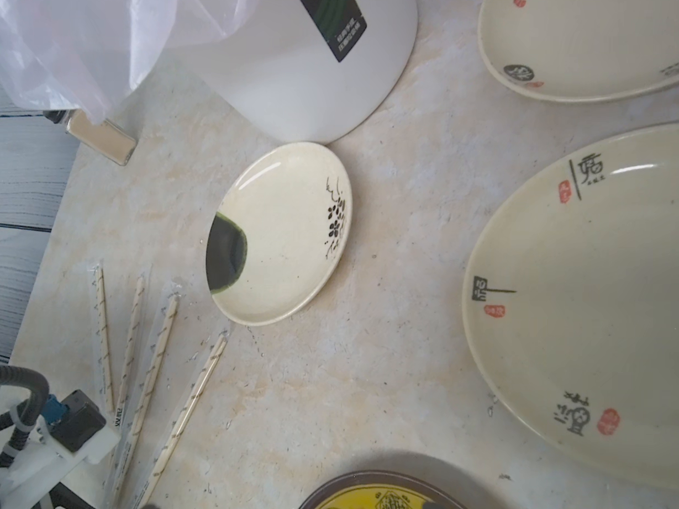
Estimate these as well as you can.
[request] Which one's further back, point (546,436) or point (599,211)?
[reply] point (599,211)
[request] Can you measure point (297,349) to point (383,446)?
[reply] 8.9 centimetres
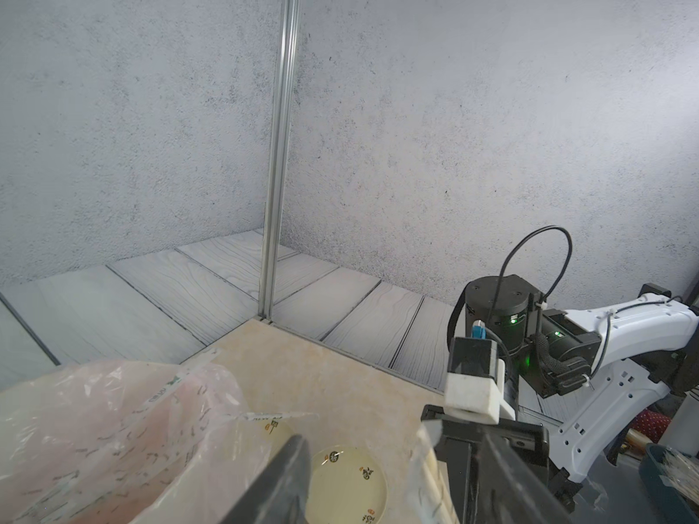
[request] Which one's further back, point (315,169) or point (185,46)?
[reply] point (315,169)
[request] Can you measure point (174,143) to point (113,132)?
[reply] 9.1 centimetres
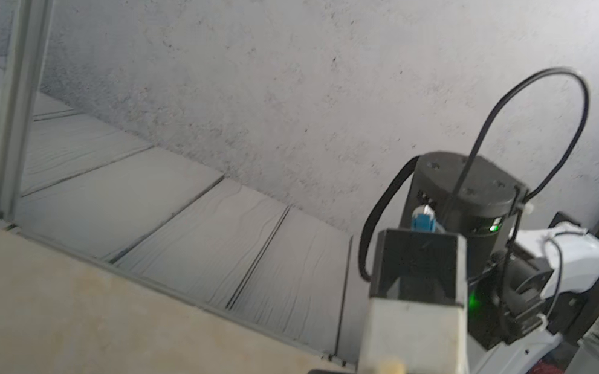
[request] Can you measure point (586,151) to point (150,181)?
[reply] 77.0 centimetres
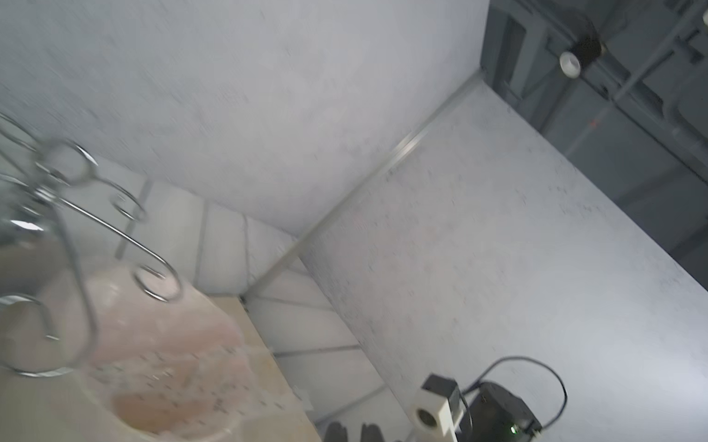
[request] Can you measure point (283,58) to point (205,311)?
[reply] 35.8 centimetres
